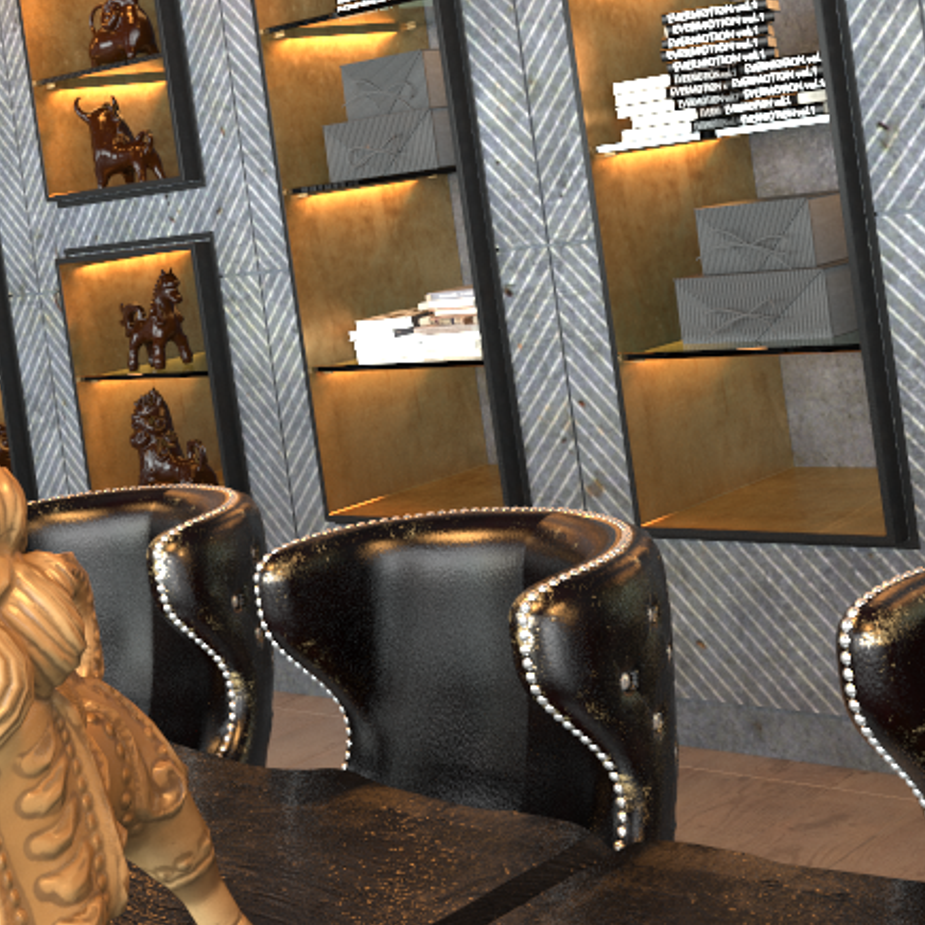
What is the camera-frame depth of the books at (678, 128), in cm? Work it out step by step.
Opposite edges: (618, 146), (738, 127)
Actual size parallel to the image plane: about 28.6 cm
Apparent size = sqrt((738 - 618)^2 + (146 - 127)^2) = 121 px
Focal length: about 1880 px
Distance = focal length * actual size / apparent size = 1880 * 28.6 / 121 = 444.4 cm
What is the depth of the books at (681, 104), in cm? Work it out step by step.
Opposite edges: (616, 102), (729, 106)
Actual size parallel to the image plane: about 26.7 cm
Apparent size = sqrt((729 - 616)^2 + (106 - 102)^2) = 113 px
Distance = focal length * actual size / apparent size = 1880 * 26.7 / 113 = 444.2 cm
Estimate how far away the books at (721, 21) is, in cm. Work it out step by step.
Opposite edges: (663, 25), (779, 8)
Actual size parallel to the image plane: about 27.0 cm
Apparent size = sqrt((779 - 663)^2 + (25 - 8)^2) = 117 px
Distance = focal length * actual size / apparent size = 1880 * 27.0 / 117 = 433.8 cm
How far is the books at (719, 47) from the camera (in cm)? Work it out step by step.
Opposite edges: (664, 50), (776, 45)
Actual size parallel to the image plane: about 25.9 cm
Apparent size = sqrt((776 - 664)^2 + (50 - 45)^2) = 112 px
Distance = focal length * actual size / apparent size = 1880 * 25.9 / 112 = 434.8 cm
